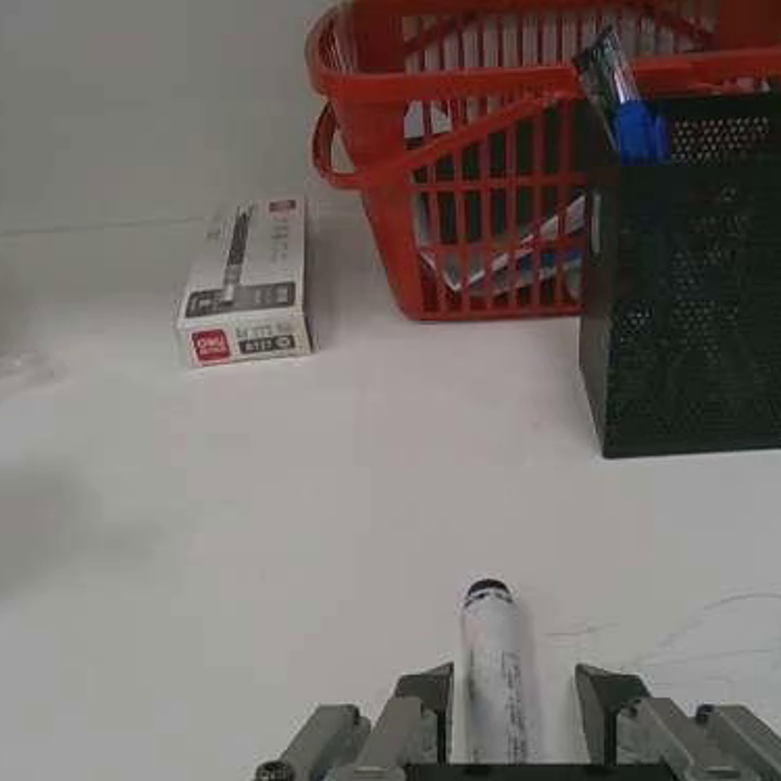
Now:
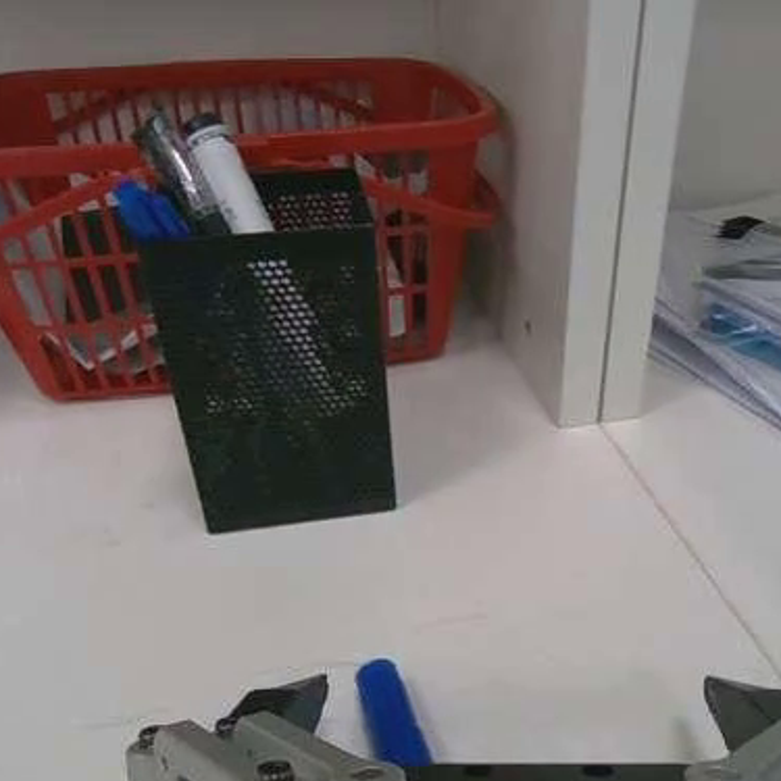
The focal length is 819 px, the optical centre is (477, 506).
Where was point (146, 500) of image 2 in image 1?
[531, 422]
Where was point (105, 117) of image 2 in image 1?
[450, 38]
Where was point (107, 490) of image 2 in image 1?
[490, 409]
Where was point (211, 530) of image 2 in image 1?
[605, 454]
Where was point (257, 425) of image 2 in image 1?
[678, 354]
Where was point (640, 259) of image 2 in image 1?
out of view
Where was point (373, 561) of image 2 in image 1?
[776, 497]
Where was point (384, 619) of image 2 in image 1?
out of view
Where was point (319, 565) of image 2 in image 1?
[722, 497]
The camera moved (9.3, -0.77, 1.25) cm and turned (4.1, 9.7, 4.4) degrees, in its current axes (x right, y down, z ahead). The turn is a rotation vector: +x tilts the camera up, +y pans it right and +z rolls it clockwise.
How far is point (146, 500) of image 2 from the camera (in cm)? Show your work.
Same point in image 1: (531, 422)
Lens distortion: small
Without the rotation = (531, 422) rotated by (-4.1, -9.7, -4.4) degrees = (388, 482)
Disparity in x = 388 − 146 = 242 px
Pixels from centre = 388 − 477 = -89 px
Depth = (focal length × move right − pixels from centre × move ahead) ÷ disparity = (819 × 9.3 − (-89) × 1.25) ÷ 242 = (7616.7 − (-111.25)) ÷ 242 = 7727.95 ÷ 242 = 31.9 cm
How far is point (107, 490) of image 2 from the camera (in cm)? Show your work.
Same point in image 1: (490, 409)
Lens distortion: small
Without the rotation = (490, 409) rotated by (-4.1, -9.7, -4.4) degrees = (345, 472)
Disparity in x = 345 − 107 = 238 px
Pixels from centre = 345 − 477 = -132 px
Depth = (focal length × move right − pixels from centre × move ahead) ÷ disparity = (819 × 9.3 − (-132) × 1.25) ÷ 238 = (7616.7 − (-165)) ÷ 238 = 7781.7 ÷ 238 = 32.7 cm
